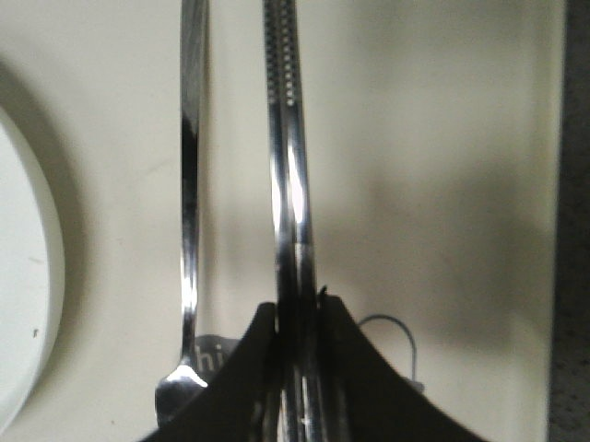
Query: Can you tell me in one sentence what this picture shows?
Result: It is a close-up of a dark gripper over shiny metal utensils on a pale tray-like surface, with part of a round white object at the left.
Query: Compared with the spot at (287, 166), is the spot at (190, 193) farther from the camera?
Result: Yes.
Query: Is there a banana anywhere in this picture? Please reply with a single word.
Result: No
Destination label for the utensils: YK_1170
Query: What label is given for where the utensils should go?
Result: YK_1170
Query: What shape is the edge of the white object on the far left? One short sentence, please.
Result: Its edge is curved, like part of a circle.
